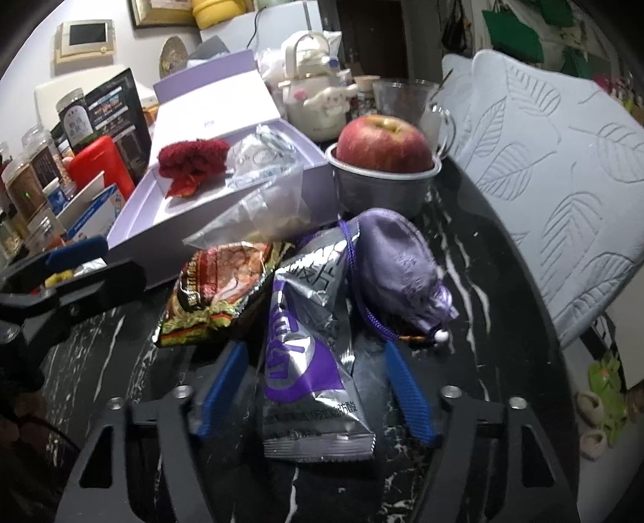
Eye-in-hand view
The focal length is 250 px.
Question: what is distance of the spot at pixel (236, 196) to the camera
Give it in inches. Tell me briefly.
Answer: Depth: 6.9 inches.

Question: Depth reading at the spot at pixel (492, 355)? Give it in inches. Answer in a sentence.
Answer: The camera is 4.7 inches from the spot at pixel (492, 355).

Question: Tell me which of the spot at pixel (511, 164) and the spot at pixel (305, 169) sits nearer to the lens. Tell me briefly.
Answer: Should be the spot at pixel (305, 169).

